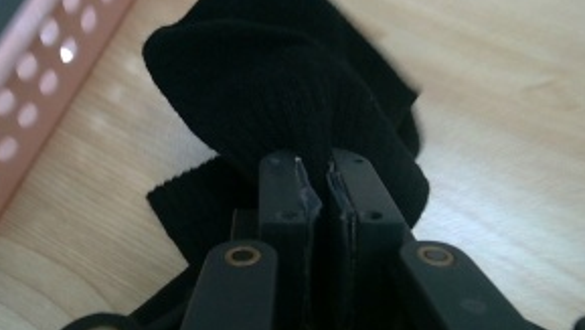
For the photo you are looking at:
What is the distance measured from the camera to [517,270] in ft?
0.574

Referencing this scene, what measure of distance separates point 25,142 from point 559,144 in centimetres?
21.7

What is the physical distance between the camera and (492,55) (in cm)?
19.2

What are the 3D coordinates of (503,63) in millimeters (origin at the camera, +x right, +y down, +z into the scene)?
(90, -43, 191)

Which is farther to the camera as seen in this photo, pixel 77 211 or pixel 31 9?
pixel 77 211

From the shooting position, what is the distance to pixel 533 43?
19.3cm

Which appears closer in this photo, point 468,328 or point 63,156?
point 468,328

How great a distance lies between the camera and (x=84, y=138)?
0.186 m

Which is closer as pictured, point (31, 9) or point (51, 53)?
point (31, 9)

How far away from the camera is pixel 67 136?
0.612 ft

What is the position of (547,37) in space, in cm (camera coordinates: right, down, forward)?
(11.0, -5.5, 19.4)

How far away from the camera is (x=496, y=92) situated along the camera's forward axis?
189 millimetres

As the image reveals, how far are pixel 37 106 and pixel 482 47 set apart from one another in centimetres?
18.6

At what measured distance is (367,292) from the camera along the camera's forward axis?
78 mm

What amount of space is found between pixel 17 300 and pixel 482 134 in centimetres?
20.3

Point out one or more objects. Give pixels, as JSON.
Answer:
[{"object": "black sock", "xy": [290, 88]}]

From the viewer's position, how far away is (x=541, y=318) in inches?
6.76

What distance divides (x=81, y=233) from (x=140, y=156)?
4.0 centimetres
